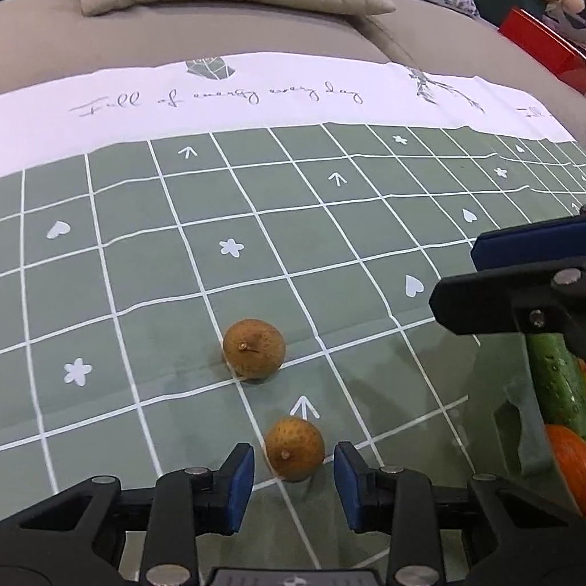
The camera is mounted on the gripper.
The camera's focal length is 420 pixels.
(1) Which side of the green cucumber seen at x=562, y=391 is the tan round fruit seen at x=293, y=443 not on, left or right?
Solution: right
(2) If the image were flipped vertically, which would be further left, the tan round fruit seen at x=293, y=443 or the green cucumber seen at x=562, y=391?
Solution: the tan round fruit
